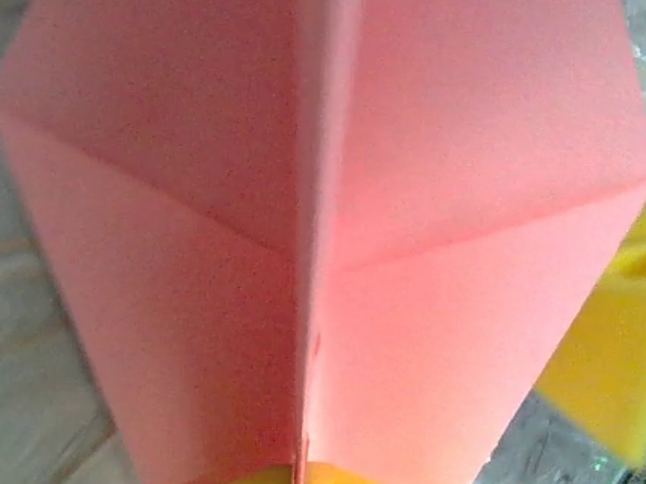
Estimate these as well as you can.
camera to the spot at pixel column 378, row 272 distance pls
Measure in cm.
Somewhere near 9.1 centimeters.
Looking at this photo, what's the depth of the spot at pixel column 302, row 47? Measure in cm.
Roughly 8.2 centimeters.
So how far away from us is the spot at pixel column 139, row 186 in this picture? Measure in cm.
Close to 7.8 centimeters.
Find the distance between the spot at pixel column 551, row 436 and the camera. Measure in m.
Depth: 0.223 meters.
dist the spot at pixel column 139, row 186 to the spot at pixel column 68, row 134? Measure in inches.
approx 0.4 inches
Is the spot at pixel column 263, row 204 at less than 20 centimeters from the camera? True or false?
true
